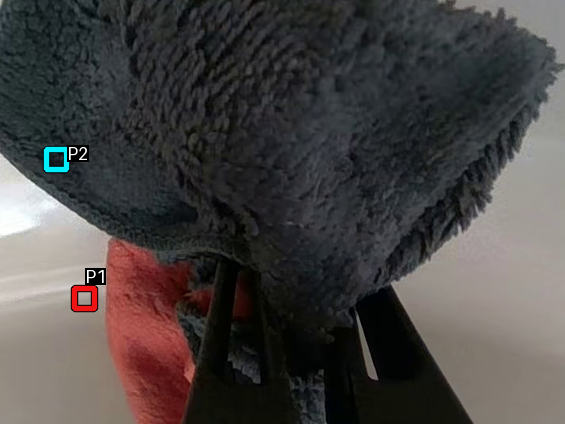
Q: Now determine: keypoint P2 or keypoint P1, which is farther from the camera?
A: Comparing keypoint P1 and keypoint P2, the more distant object is keypoint P1.
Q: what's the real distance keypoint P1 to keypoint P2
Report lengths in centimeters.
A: The actual distance between keypoint P1 and keypoint P2 is close to 9.0 centimetres.
